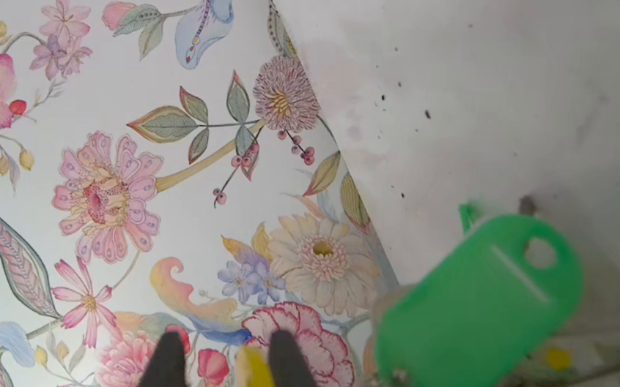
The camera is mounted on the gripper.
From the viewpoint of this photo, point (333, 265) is 63.9cm away.
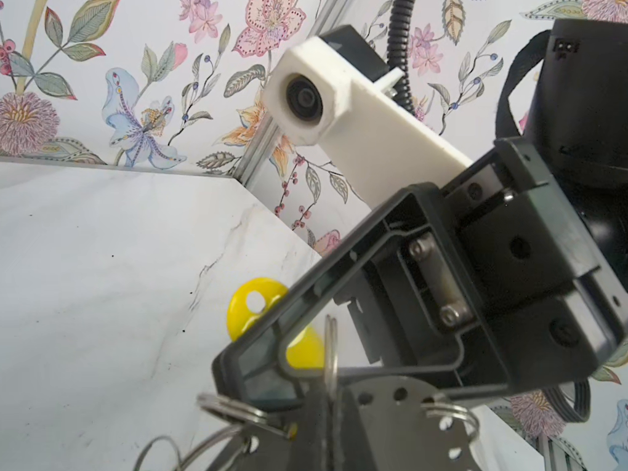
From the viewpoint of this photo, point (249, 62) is 76.1cm away.
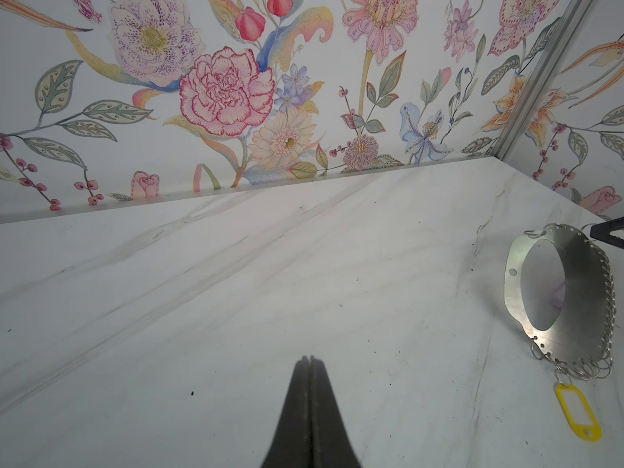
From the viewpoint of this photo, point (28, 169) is 40.5cm away.
